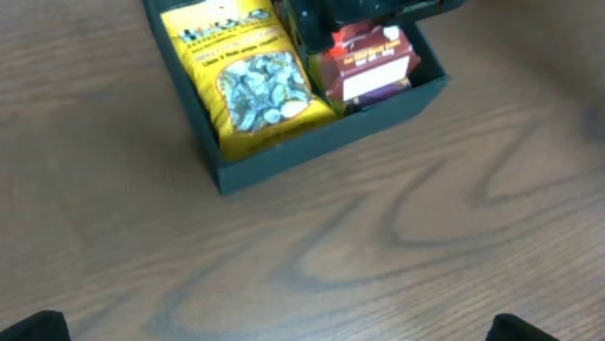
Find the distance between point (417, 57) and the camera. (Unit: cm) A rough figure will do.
39 cm

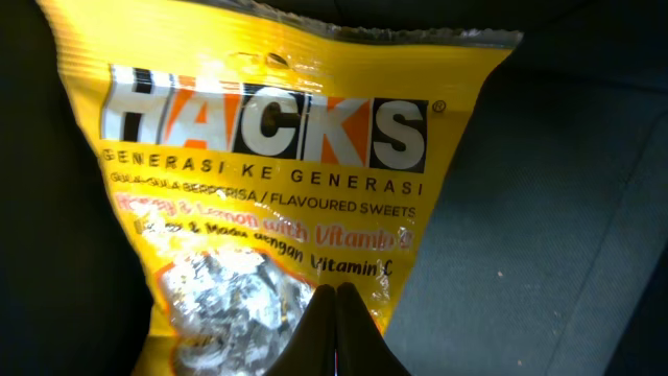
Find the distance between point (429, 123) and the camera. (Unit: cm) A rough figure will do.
10 cm

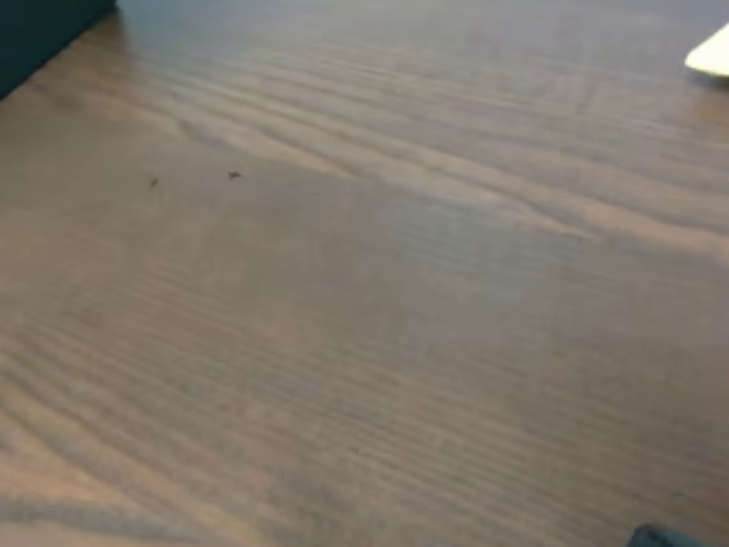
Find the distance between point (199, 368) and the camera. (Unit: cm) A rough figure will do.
27 cm

